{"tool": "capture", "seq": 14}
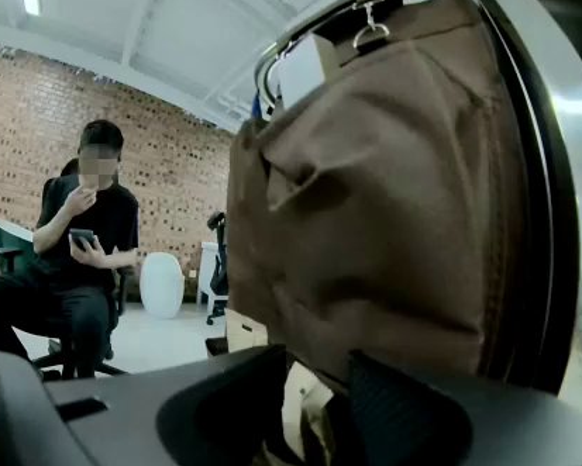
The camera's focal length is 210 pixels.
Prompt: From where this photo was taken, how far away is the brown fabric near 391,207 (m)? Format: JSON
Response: {"result_m": 0.06}

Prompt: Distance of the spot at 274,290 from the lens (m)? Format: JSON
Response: {"result_m": 0.16}

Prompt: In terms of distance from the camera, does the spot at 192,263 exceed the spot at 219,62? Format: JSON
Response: {"result": true}

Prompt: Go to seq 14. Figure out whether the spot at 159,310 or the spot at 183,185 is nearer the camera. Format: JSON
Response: {"result": "spot at 159,310"}

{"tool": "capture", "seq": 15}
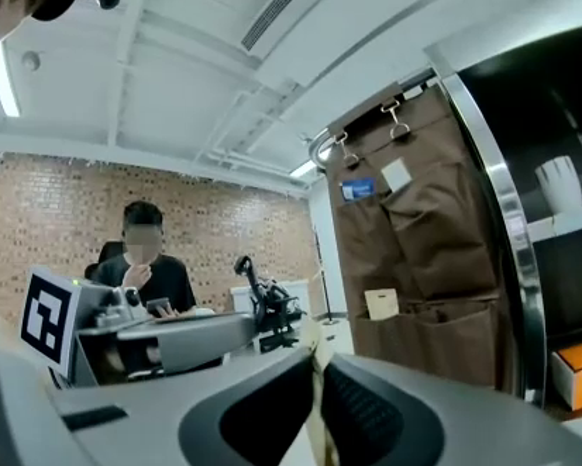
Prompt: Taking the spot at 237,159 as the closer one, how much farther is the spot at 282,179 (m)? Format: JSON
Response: {"result_m": 0.73}

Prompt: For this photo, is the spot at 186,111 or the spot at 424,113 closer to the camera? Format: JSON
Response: {"result": "spot at 424,113"}

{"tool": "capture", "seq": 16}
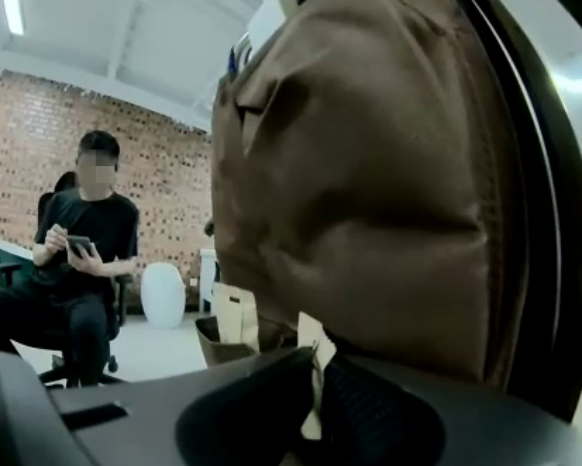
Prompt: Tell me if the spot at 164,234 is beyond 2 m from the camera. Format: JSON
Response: {"result": true}

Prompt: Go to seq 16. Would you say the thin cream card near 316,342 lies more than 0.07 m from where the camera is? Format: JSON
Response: {"result": true}

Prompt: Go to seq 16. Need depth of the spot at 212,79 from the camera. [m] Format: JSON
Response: {"result_m": 2.16}

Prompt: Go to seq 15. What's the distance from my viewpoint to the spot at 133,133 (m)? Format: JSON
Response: {"result_m": 2.24}

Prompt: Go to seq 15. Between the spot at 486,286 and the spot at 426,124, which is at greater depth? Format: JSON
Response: {"result": "spot at 426,124"}

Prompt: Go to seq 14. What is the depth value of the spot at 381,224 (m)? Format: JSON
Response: {"result_m": 0.07}

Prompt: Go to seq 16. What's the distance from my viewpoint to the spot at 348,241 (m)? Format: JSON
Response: {"result_m": 0.08}

